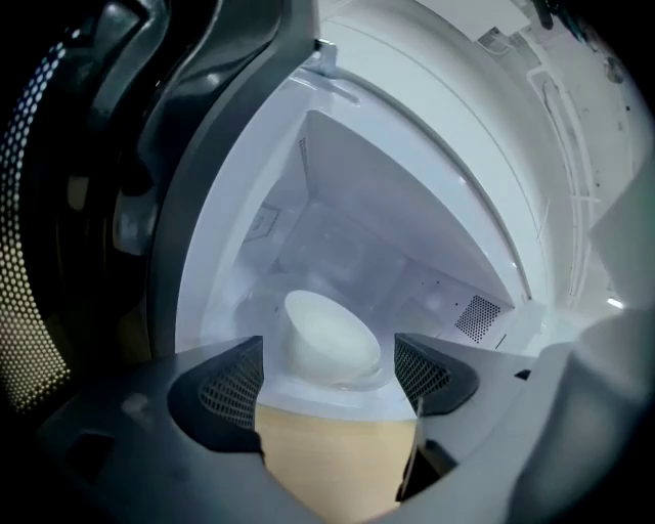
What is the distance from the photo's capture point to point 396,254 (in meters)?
0.35

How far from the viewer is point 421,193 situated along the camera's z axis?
0.09m

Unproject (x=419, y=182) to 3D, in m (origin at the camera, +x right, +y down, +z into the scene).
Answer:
(0.052, -0.045, 0.077)

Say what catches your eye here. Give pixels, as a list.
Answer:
- bowl (325, 333)

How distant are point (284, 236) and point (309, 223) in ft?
0.20

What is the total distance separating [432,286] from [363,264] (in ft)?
0.51

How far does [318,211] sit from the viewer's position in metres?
0.32

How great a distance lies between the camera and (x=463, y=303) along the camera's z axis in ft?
0.61

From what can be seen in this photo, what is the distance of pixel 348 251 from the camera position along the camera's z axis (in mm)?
345

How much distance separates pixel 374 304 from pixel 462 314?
212mm

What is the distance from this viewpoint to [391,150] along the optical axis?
0.07 m

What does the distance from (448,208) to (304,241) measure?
281 mm

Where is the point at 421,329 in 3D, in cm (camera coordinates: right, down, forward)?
(15.7, 11.8, 23.2)

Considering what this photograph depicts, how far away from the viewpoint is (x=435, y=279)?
0.846 feet

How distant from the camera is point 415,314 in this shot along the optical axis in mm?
261
